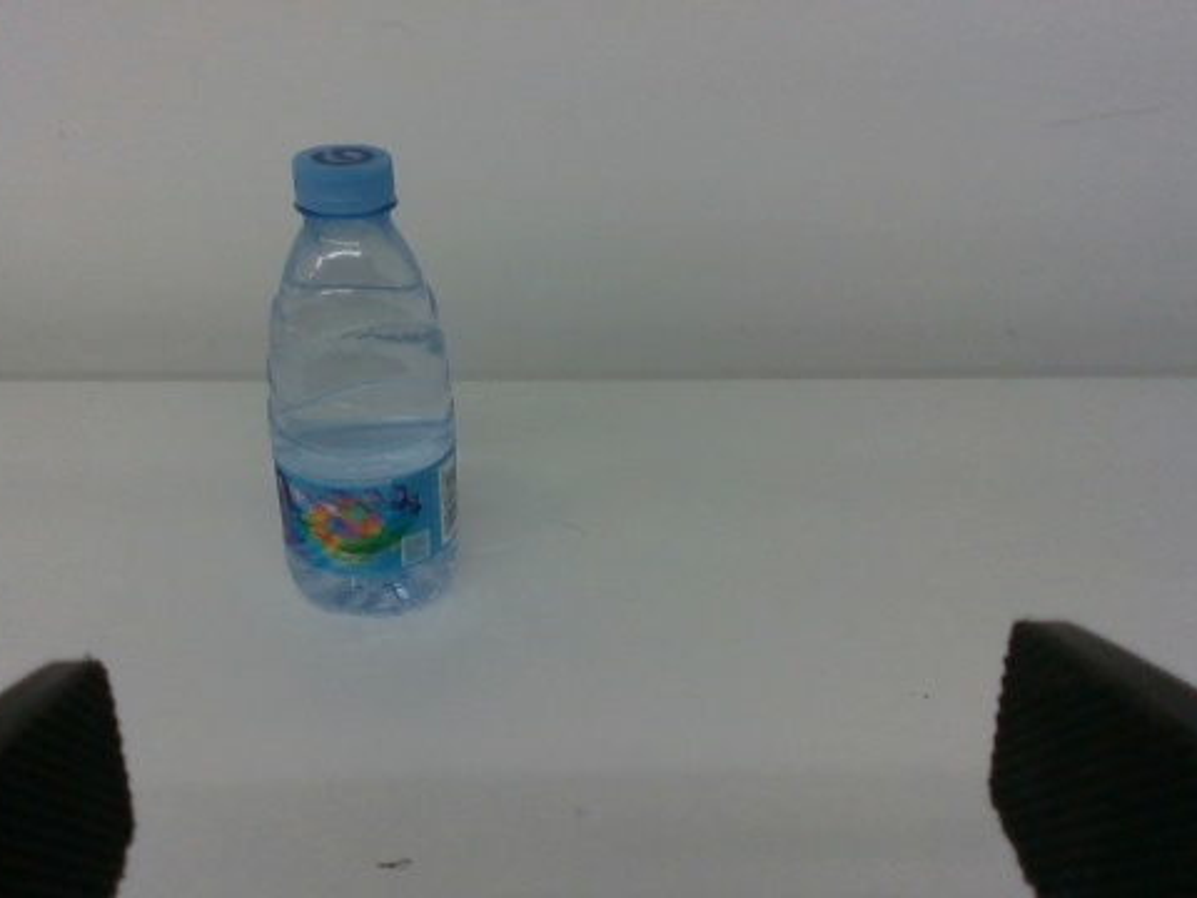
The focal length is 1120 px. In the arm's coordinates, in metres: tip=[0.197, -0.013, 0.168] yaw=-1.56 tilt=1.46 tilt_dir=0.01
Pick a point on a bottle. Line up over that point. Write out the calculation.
Bottle: pixel (357, 365)
Going straight down, the gripper lands: below the image
Error right in the image ≈ -0.056 m
Error up in the image ≈ 0.244 m
Image right, in the arm's axes = (cos(yaw), sin(yaw)) = (cos(-1.56), sin(-1.56)) = (0.011, -1.000)
Image up, in the arm's axes = (-sin(yaw), cos(yaw)) = (1.000, 0.011)
Move = error right · image right + error up · image up = -0.056 · (0.011, -1.000) + 0.244 · (1.000, 0.011) = (0.243, 0.059) m
Goal = tip + move = (0.197, -0.013) + (0.243, 0.059) = (0.440, 0.046) m
Distance to move = √(0.243² + 0.059²) = 0.250 m
Lined up already (within 0.02 m)? 0.250 ≥ 0.02, so no
